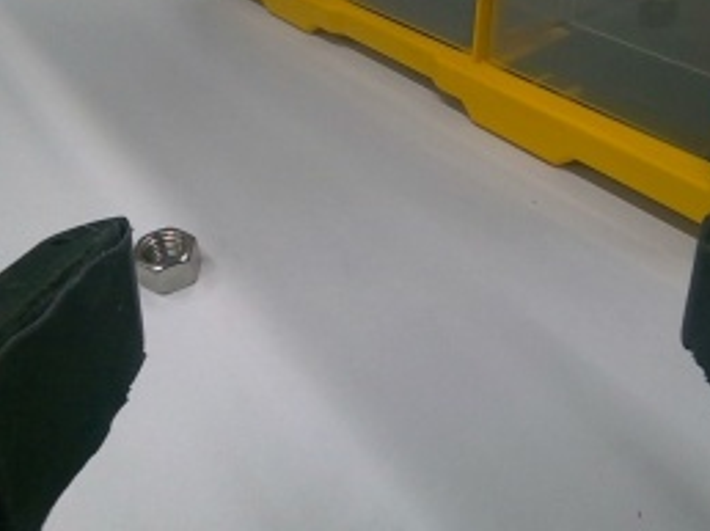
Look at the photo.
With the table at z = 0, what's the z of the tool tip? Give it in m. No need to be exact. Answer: 0.08
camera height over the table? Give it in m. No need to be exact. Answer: 0.16
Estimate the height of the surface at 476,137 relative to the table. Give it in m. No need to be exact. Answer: 0.00
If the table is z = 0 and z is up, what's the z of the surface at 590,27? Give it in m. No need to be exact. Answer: 0.06
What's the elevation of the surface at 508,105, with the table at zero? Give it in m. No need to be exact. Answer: 0.02
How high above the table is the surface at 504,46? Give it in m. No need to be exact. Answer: 0.04
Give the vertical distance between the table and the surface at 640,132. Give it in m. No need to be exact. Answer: 0.03
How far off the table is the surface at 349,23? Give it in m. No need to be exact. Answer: 0.02
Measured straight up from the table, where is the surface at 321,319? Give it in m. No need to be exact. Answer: 0.00
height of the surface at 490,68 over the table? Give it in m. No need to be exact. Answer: 0.03
